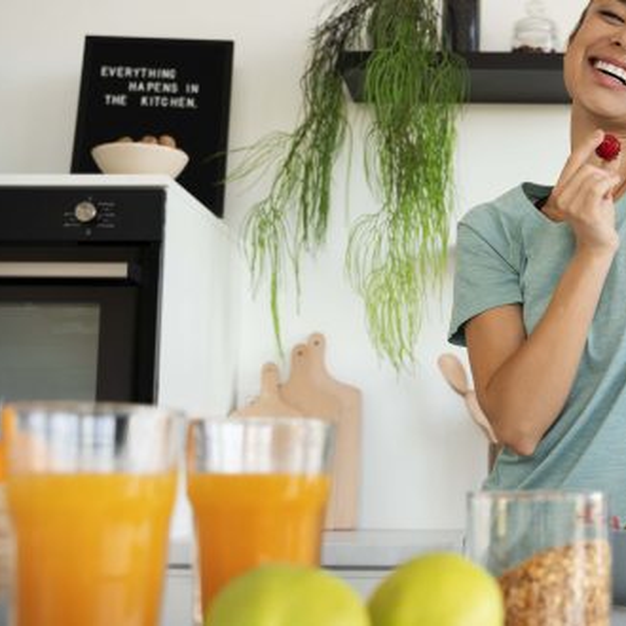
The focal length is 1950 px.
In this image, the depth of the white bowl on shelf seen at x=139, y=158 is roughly 3.35 m.
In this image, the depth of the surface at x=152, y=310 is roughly 3.21 m.
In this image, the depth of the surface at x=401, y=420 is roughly 3.63 m.
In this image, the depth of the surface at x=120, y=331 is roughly 3.21 m.
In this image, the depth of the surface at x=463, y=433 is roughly 3.62 m.
